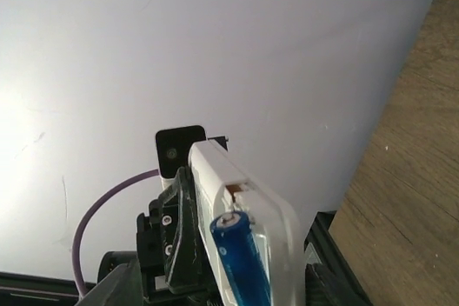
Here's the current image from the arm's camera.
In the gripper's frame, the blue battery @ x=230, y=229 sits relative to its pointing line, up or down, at 18 millimeters up.
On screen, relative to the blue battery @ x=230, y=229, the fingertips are lower.
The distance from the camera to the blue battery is 87 millimeters.
